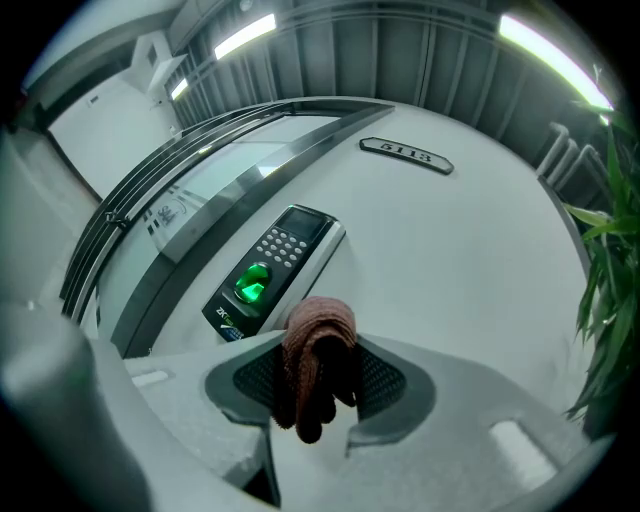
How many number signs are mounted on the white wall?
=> There is one number sign on the wall.
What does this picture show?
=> A gripper holds a brown, fabric-like item in front of a white wall with a fingerprint keypad device, a number sign, a glass door and a green plant nearby.
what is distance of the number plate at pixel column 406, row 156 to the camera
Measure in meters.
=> The image puts the number plate at pixel column 406, row 156 at a depth of 0.315 metres.
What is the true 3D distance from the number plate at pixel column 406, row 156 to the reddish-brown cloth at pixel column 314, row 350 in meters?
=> The direct distance between the number plate at pixel column 406, row 156 and the reddish-brown cloth at pixel column 314, row 350 works out to 0.446 metres.
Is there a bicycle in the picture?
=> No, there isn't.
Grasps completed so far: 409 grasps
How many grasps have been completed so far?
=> 409 grasps
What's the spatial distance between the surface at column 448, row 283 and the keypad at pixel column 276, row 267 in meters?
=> As the crow flies, the surface at column 448, row 283 to the keypad at pixel column 276, row 267 is 0.207 metres.
